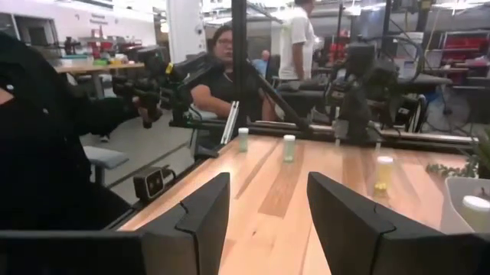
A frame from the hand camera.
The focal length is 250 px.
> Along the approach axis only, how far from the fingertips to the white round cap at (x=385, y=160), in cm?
31.5 centimeters along the approach axis.
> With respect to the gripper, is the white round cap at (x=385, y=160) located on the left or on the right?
Easy: right.
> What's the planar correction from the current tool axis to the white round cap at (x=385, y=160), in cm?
Go 24.5 centimeters to the right and 14.0 centimeters down.
